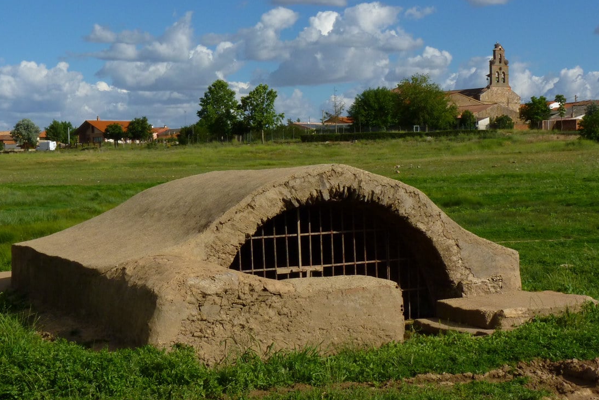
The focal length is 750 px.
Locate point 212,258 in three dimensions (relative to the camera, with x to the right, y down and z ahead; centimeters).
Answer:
(-90, 61, 773)

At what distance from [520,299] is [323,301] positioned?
2.84 m

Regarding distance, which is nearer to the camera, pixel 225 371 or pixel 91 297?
pixel 225 371

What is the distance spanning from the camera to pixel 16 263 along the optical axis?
1030 cm

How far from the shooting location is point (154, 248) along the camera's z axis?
7937mm

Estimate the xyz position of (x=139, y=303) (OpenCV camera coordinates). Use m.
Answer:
(-1.44, 0.93, 6.78)

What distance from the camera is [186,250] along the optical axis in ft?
25.0

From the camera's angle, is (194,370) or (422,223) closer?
(194,370)

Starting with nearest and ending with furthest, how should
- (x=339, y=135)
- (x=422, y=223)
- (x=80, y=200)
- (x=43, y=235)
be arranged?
(x=422, y=223) < (x=43, y=235) < (x=80, y=200) < (x=339, y=135)

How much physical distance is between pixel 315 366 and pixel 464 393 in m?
1.30

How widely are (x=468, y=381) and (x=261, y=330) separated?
6.19ft

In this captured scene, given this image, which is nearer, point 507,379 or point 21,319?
point 507,379

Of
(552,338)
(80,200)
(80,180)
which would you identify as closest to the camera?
(552,338)

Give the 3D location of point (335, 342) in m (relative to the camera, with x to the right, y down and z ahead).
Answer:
(0.34, 1.37, 7.16)

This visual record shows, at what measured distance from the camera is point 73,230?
35.7 feet

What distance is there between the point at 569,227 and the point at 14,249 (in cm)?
1113

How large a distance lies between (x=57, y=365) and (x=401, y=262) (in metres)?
4.70

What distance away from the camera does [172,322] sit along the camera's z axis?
651 cm

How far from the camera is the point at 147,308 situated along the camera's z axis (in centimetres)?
662

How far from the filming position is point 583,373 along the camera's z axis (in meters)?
6.49

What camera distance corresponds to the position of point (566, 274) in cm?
1074

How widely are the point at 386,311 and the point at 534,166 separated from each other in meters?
26.6

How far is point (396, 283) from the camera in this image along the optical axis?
7.56 m
